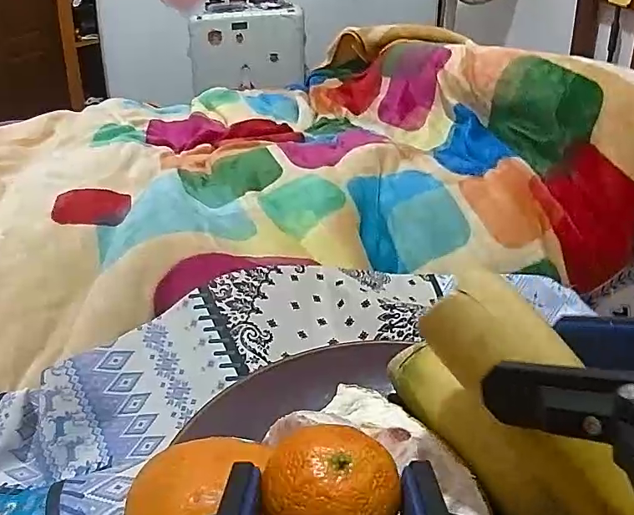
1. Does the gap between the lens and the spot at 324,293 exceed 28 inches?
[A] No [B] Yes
A
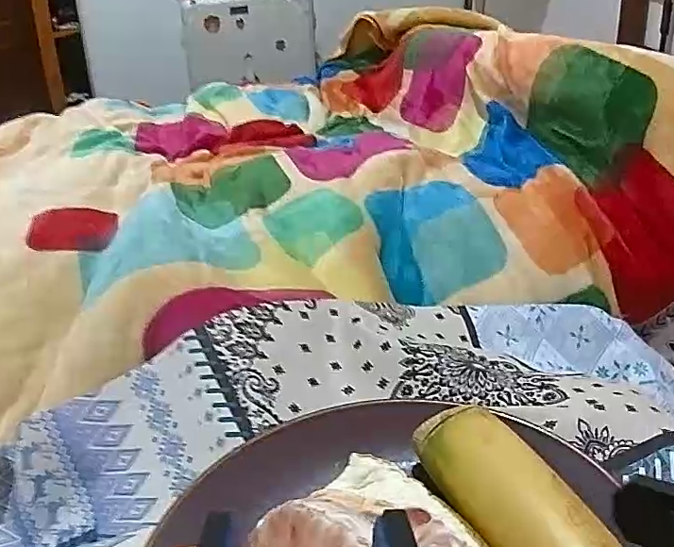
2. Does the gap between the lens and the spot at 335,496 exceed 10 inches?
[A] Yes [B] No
B
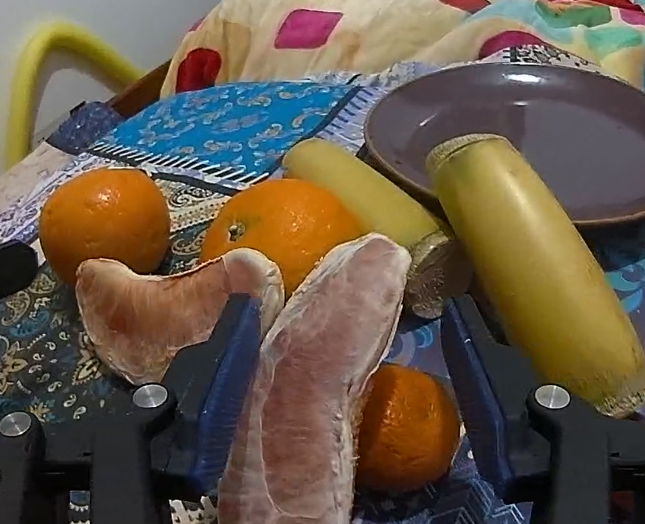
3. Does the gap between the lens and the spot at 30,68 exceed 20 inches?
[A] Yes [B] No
A
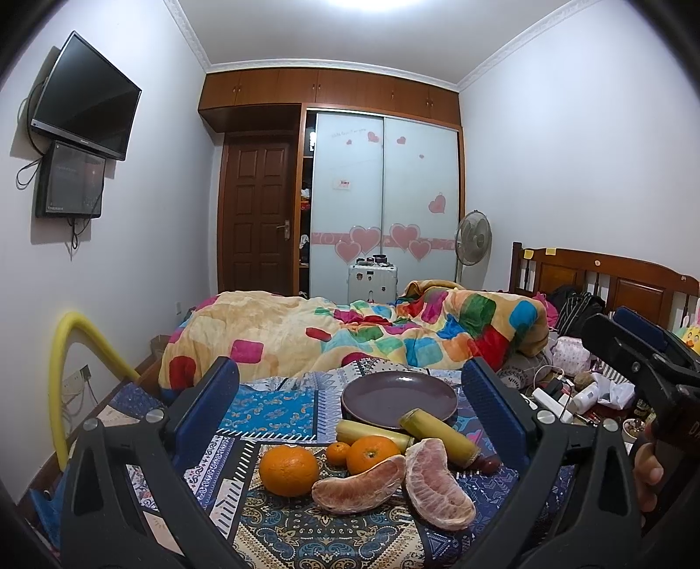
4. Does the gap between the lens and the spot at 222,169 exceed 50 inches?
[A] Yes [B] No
A
